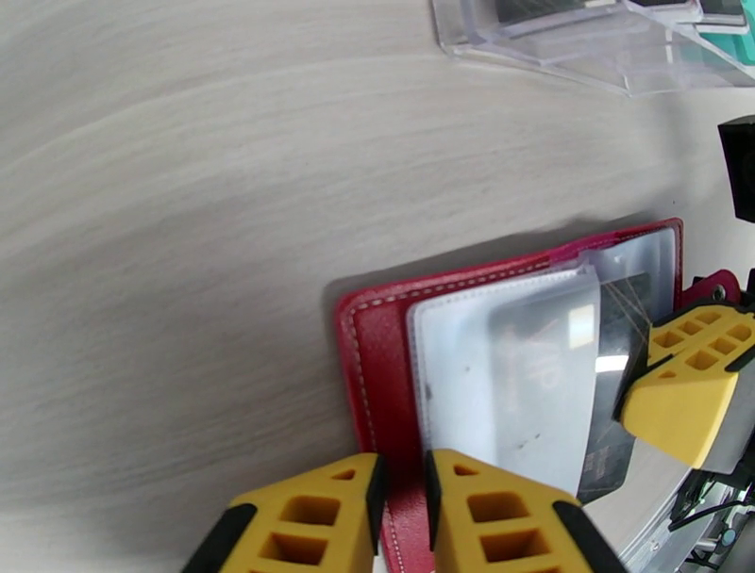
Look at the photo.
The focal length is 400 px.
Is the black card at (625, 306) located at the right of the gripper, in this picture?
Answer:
yes
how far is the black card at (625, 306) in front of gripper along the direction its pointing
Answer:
30 millimetres
